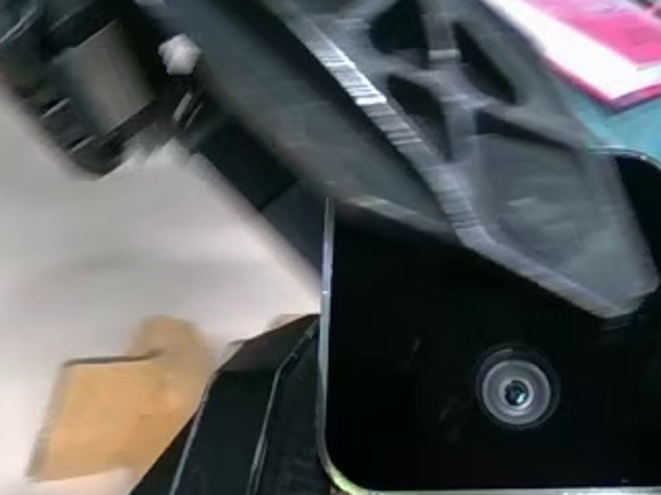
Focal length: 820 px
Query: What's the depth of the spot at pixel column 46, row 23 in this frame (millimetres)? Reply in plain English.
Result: 105 millimetres, roughly.
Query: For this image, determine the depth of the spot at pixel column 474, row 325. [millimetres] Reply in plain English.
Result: I'd say 86 millimetres.
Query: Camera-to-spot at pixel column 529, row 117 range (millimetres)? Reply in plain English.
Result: The depth is 85 millimetres.
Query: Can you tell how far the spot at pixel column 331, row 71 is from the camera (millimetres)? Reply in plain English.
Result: The camera is 77 millimetres from the spot at pixel column 331, row 71.
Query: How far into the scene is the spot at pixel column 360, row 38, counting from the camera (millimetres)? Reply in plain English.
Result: 79 millimetres.
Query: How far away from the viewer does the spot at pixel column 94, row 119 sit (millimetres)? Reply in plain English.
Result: 118 millimetres from the camera.
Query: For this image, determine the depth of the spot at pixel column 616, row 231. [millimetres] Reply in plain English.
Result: Somewhere near 88 millimetres.
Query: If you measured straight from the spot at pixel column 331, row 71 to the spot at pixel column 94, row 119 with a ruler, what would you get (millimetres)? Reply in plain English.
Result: About 52 millimetres.
